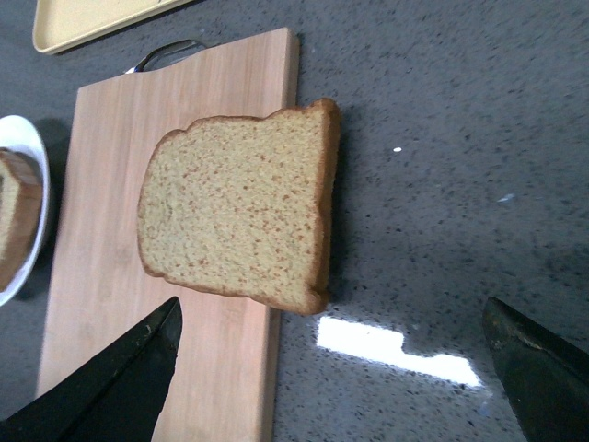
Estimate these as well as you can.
### Should the end effector go left or right so it's aligned with the plate at [19, 135]? Format: JSON
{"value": "left"}

### How far forward, along the gripper's axis, is the plate at [19, 135] from the tips of the jaws (millimetres)? Format: JSON
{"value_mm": 288}

